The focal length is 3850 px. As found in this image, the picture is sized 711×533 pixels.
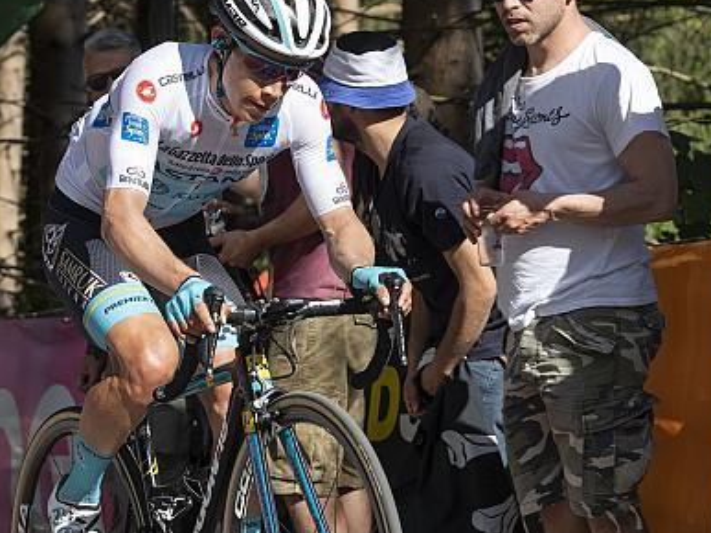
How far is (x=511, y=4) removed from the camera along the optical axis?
11.9 metres

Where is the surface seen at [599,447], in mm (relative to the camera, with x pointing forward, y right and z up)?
(11617, 738, -546)

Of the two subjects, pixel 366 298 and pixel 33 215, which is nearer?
pixel 366 298

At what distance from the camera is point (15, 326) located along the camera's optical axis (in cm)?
1818

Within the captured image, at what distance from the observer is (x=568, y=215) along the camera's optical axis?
11539 mm

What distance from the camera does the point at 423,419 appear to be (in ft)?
43.0

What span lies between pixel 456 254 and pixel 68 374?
202 inches

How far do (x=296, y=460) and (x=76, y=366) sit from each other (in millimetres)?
7888

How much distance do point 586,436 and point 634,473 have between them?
0.19 metres

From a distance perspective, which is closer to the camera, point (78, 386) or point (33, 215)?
point (78, 386)

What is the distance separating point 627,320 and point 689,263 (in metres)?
1.17

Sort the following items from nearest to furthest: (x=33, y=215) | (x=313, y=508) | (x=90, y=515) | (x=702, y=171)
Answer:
1. (x=313, y=508)
2. (x=90, y=515)
3. (x=702, y=171)
4. (x=33, y=215)

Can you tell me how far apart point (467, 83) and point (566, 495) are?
6.21 m

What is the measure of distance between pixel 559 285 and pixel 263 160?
116 centimetres

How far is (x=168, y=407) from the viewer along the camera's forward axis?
12104mm

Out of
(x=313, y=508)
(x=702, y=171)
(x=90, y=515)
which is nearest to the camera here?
(x=313, y=508)

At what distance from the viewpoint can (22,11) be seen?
21673 millimetres

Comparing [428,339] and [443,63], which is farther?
[443,63]

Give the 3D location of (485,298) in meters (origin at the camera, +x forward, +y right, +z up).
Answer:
(12.52, 0.42, -0.10)

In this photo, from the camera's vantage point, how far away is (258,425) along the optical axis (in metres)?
9.73

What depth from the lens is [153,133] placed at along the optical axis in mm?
10522

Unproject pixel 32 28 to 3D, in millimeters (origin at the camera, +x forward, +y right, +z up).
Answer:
(27738, -2321, 1708)

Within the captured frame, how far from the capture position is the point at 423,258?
12909mm
